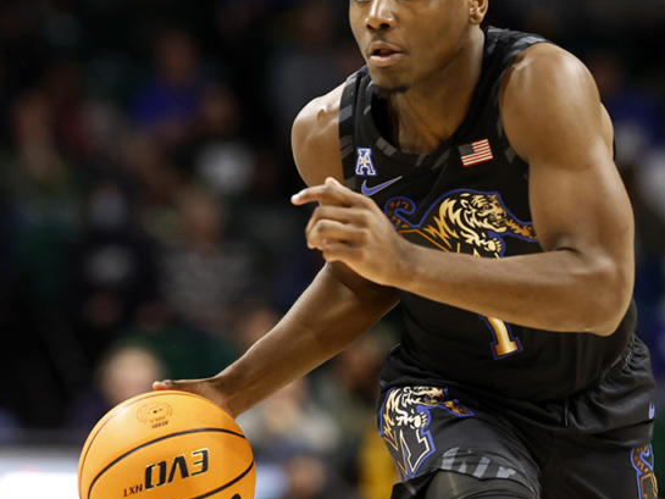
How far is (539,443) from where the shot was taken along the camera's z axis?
694cm

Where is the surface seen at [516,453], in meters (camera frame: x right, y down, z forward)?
(0.44, 0.49, 6.76)

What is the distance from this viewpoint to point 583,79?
260 inches

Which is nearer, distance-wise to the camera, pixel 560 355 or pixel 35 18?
pixel 560 355

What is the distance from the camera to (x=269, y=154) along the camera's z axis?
66.5 feet

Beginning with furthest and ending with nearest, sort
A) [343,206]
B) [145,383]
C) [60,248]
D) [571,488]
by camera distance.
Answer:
[60,248], [145,383], [571,488], [343,206]

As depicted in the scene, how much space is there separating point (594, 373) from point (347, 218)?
158cm

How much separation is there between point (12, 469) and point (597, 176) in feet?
30.8

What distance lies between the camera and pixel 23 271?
62.4 feet

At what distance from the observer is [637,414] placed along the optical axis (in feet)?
23.7

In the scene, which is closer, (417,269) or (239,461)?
(417,269)

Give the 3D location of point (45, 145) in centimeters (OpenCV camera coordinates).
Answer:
(-200, -72, 1948)

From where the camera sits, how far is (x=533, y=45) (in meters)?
6.81

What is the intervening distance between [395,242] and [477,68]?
114 cm

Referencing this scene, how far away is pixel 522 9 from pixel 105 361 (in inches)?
214

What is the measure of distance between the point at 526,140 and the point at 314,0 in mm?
14625

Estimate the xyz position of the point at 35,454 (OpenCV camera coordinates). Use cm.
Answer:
(-163, 113, 1543)

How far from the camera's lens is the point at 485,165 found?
6769 mm

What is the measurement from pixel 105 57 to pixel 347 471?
690 centimetres

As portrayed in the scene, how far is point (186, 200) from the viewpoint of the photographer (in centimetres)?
1900

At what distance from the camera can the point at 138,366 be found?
15579mm

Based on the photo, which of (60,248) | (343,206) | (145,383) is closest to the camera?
(343,206)

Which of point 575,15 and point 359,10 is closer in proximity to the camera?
point 359,10
